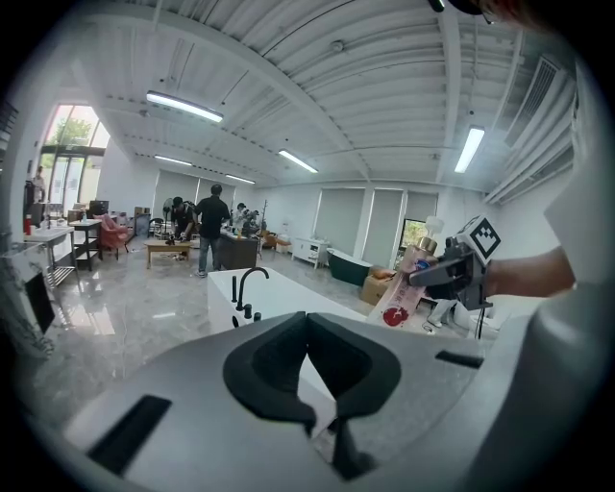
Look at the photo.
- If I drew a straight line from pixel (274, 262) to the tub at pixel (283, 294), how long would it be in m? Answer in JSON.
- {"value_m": 2.87}
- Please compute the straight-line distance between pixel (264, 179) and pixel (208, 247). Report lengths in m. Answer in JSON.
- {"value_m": 4.45}
